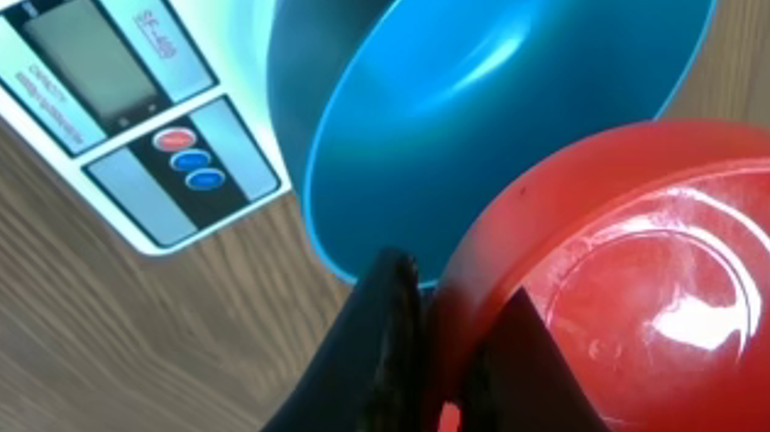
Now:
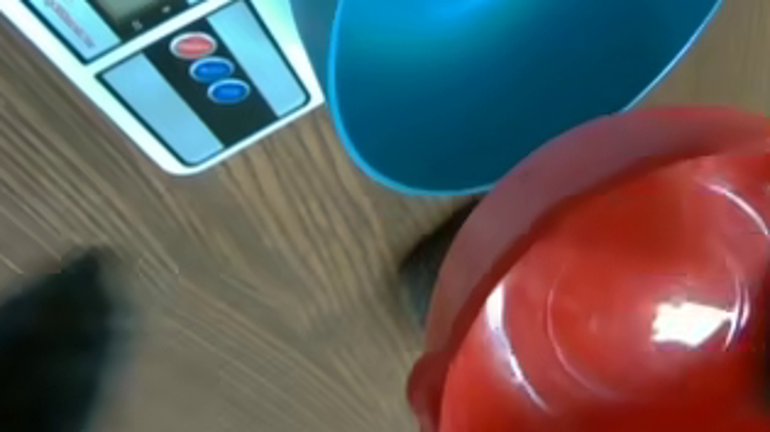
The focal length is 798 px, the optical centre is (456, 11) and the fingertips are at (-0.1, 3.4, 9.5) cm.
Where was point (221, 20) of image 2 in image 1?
[201, 117]
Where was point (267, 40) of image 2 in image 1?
[244, 133]
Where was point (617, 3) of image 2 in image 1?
[568, 111]
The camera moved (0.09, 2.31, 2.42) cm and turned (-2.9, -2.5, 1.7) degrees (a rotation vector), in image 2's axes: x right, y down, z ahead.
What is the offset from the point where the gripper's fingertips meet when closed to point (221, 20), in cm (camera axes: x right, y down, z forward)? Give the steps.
Same point in image 1: (201, 117)
Lens distortion: small
With the camera's turn undone = (201, 117) rotated by (2.9, 2.5, -1.7) degrees = (243, 82)
Disparity in y = 82 − 20 = 62 px
Pixels from centre = 82 − 11 = 71 px
Depth = (focal length × move down − pixels from centre × move ahead) ÷ disparity = (798 × 2.31 − 71 × 2.42) ÷ 62 = (1843.38 − 171.82) ÷ 62 = 1671.56 ÷ 62 = 27.0 cm
Right of the camera = (x − centre x) × depth ÷ focal length = (221 − 456) × 27.0 ÷ 798 = -8.0 cm
Down from the camera = (y − centre y) × depth ÷ focal length = (20 − 11) × 27.0 ÷ 798 = 0.3 cm
Offset = (right, down, depth) − fingertips = (-8.0, 0.3, 27.0) − (-0.1, 3.4, 9.5) = (-7.9, -3.1, 17.5) cm
Between the fingers? no
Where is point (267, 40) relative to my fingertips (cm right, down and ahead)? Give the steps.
Same point in image 1: (244, 133)
Lens distortion: small
With the camera's turn undone = (244, 133) rotated by (2.9, 2.5, -1.7) degrees = (285, 97)
Disparity in y = 97 − 40 = 57 px
Pixels from centre = 97 − 11 = 86 px
Depth = (focal length × move down − pixels from centre × move ahead) ÷ disparity = (798 × 2.31 − 86 × 2.42) ÷ 57 = (1843.38 − 208.12) ÷ 57 = 1635.26 ÷ 57 = 28.7 cm
Right of the camera = (x − centre x) × depth ÷ focal length = (267 − 456) × 28.7 ÷ 798 = -6.8 cm
Down from the camera = (y − centre y) × depth ÷ focal length = (40 − 11) × 28.7 ÷ 798 = 1.0 cm
Offset = (right, down, depth) − fingertips = (-6.8, 1.0, 28.7) − (-0.1, 3.4, 9.5) = (-6.7, -2.4, 19.2) cm
Between the fingers? no
